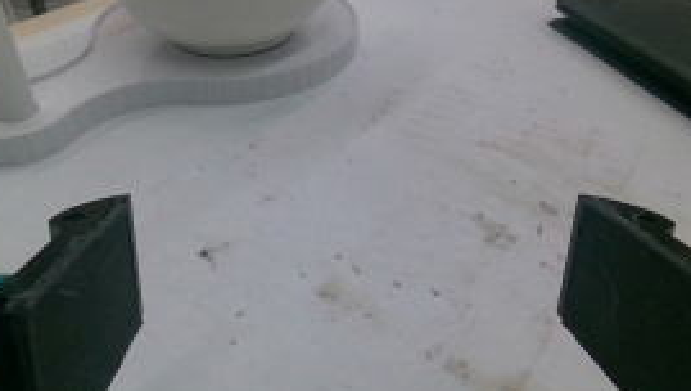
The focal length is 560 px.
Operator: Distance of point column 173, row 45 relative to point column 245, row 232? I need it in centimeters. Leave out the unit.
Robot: 16.1
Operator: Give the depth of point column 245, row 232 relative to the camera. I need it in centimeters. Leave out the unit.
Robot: 22.6
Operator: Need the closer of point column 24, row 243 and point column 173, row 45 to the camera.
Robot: point column 24, row 243
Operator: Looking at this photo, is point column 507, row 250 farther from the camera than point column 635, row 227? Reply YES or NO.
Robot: YES
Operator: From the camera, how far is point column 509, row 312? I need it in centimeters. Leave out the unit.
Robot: 20.1
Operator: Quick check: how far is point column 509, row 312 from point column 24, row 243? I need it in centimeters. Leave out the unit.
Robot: 18.9
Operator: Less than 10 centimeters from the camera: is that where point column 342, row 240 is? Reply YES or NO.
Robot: NO
